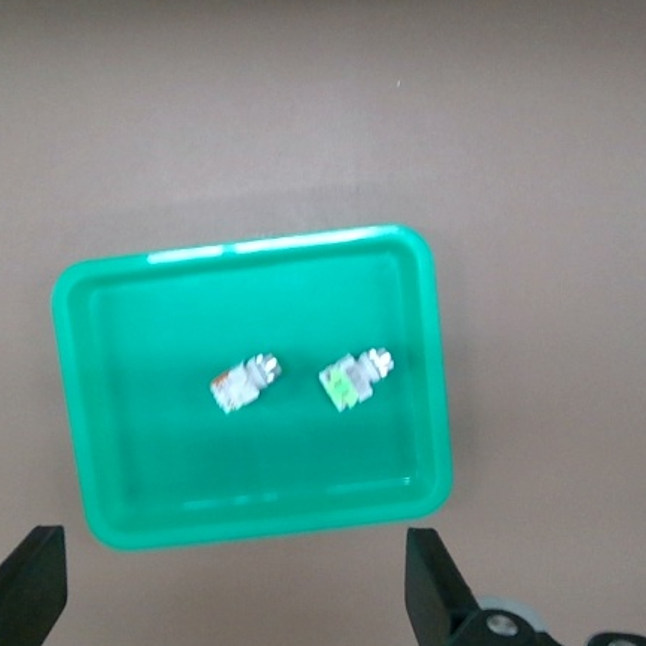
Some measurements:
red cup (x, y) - red cup not visible
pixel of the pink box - can't see any pink box
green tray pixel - (240,512)
